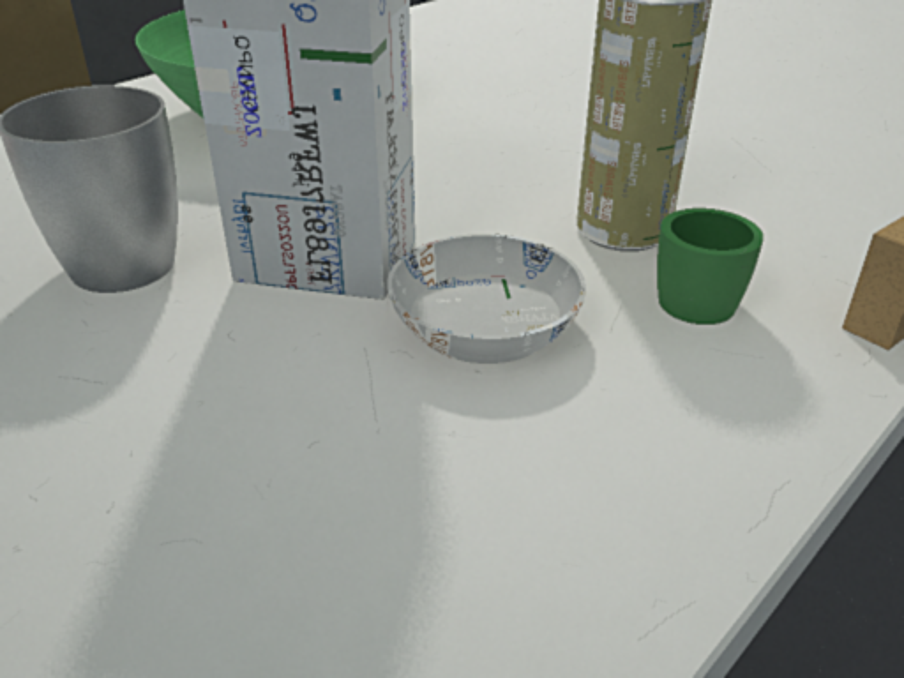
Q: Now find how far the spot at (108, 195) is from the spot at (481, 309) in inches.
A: 7.0 inches.
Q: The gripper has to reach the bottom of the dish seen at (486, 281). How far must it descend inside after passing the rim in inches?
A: 0.7 inches.
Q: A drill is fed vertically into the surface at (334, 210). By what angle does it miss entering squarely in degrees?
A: 90°.
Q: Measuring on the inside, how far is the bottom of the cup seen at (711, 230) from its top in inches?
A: 1.5 inches.
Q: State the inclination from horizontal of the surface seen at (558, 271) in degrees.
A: 67°.
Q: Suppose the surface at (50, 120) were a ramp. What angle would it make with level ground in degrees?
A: 89°.
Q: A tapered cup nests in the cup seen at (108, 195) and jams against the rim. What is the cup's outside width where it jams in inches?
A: 2.8 inches.
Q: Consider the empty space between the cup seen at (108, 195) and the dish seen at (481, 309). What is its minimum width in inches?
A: 4.6 inches.
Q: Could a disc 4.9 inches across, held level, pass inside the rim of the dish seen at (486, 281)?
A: No.
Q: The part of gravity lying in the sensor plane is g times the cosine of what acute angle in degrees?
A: 36°.
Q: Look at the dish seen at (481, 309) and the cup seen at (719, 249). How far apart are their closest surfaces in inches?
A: 1.5 inches.
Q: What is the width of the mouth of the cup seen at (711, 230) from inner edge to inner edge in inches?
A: 1.5 inches.
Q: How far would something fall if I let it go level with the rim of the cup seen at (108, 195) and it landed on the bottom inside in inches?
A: 3.2 inches.
